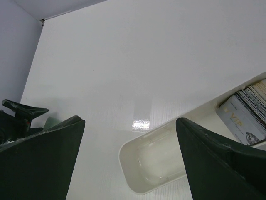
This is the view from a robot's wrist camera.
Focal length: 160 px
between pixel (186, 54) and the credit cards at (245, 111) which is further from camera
pixel (186, 54)
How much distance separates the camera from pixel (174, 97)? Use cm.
40.6
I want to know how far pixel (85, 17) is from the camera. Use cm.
66.1
